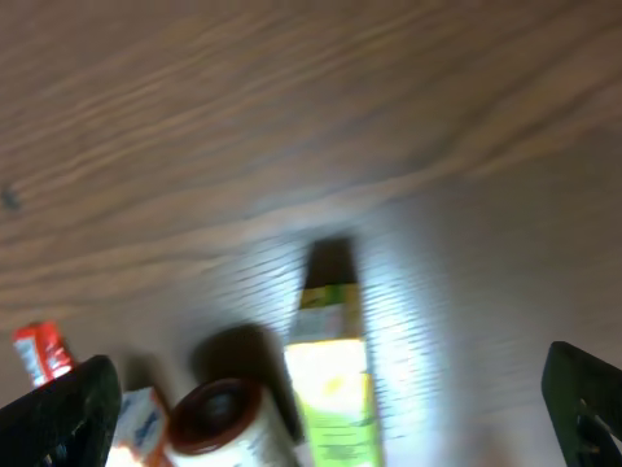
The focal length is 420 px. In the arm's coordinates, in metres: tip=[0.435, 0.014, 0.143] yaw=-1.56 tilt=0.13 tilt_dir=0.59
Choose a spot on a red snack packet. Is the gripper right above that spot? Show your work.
Red snack packet: at (38, 339)
Spot straight below the gripper: (341, 209)
Offset right in the picture: about -0.207 m
Offset up in the picture: about -0.099 m
Picture right, in the arm's axes = (cos(yaw), sin(yaw)) = (cos(-1.56), sin(-1.56)) = (0.011, -1.000)
Picture up, in the arm's axes = (-sin(yaw), cos(yaw)) = (1.000, 0.011)
Move = offset right * picture right + offset up * picture up = -0.207 * (0.011, -1.000) + (-0.099) * (1.000, 0.011) = (-0.101, 0.206) m
Target = tip + move = (0.435, 0.014) + (-0.101, 0.206) = (0.334, 0.220) m
Length of the move = sqrt((-0.101)^2 + 0.206^2) = 0.229 m
Lined up (within 0.02 m)? 0.229 >= 0.02, so no
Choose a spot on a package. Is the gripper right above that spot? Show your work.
Package: at (332, 383)
Spot straight below the gripper: (341, 209)
Offset right in the picture: about -0.001 m
Offset up in the picture: about -0.078 m
Picture right, in the arm's axes = (cos(yaw), sin(yaw)) = (cos(-1.56), sin(-1.56)) = (0.011, -1.000)
Picture up, in the arm's axes = (-sin(yaw), cos(yaw)) = (1.000, 0.011)
Move = offset right * picture right + offset up * picture up = -0.001 * (0.011, -1.000) + (-0.078) * (1.000, 0.011) = (-0.078, 0.000) m
Target = tip + move = (0.435, 0.014) + (-0.078, 0.000) = (0.357, 0.014) m
Length of the move = sqrt((-0.078)^2 + 0.000^2) = 0.078 m
Lined up (within 0.02 m)? 0.078 >= 0.02, so no
